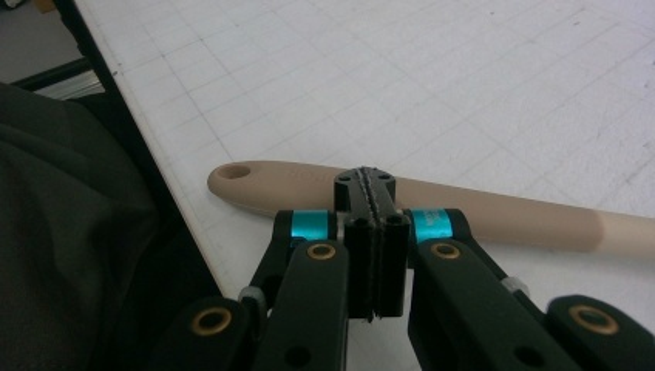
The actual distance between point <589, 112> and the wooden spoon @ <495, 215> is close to 0.10m.
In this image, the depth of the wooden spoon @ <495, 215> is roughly 0.10m.
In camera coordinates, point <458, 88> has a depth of 0.16m.
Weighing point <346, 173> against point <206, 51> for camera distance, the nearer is point <346, 173>.
